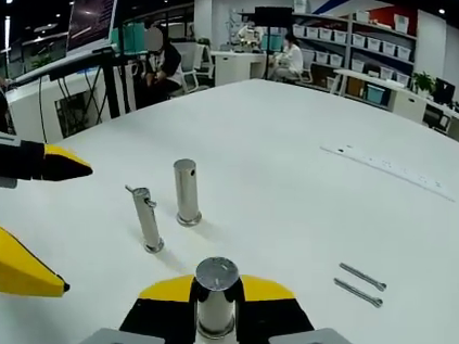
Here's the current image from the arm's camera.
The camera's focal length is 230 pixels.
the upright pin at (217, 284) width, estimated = 0.8 inches.
